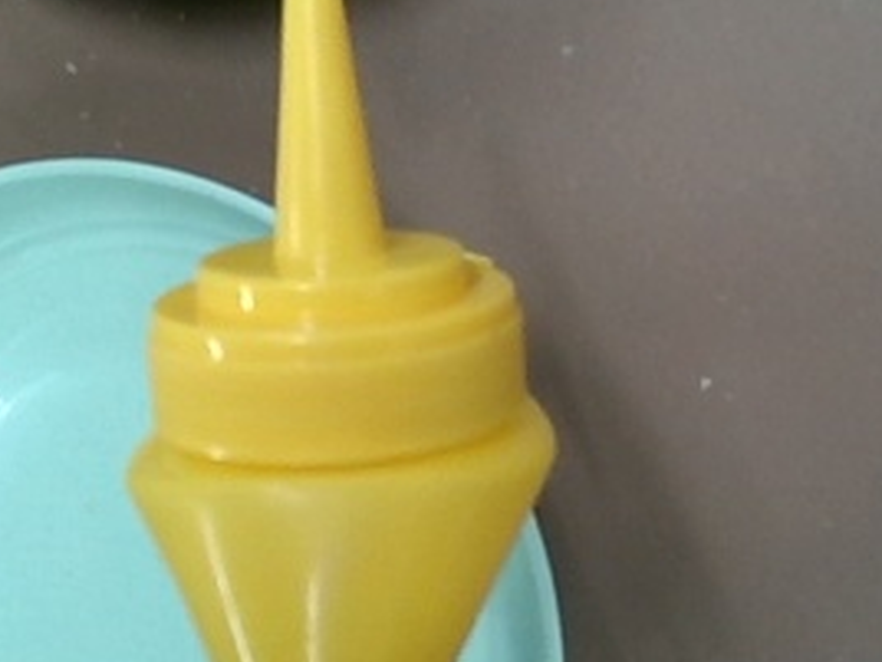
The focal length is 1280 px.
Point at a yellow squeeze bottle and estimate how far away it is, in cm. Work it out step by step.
Location: (340, 469)
Edges: (131, 472), (491, 579)
Span in pixels = √((491 − 131)² + (579 − 472)²) = 376 px
Actual span ≈ 3.8 cm
Depth = focal length × actual span ÷ span in pixels = 1280 × 3.8 ÷ 376 = 12.9 cm
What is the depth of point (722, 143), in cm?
24.4
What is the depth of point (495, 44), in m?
0.255
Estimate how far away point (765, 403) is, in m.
0.249
